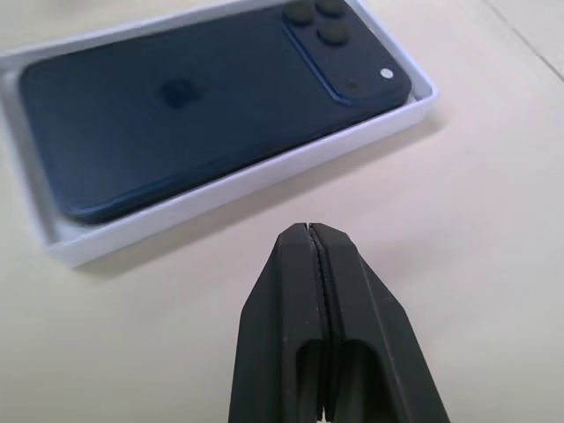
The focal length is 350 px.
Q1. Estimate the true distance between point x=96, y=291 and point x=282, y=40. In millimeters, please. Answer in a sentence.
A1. In the real scene, point x=96, y=291 and point x=282, y=40 are separated by 143 mm, point to point.

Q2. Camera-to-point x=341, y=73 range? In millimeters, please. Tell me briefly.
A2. Point x=341, y=73 has a depth from the camera of 169 mm.

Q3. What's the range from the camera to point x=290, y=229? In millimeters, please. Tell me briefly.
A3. By my estimate, point x=290, y=229 is 88 mm from the camera.

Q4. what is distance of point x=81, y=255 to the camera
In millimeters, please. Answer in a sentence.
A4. The estimated depth of point x=81, y=255 from the camera is 129 mm.

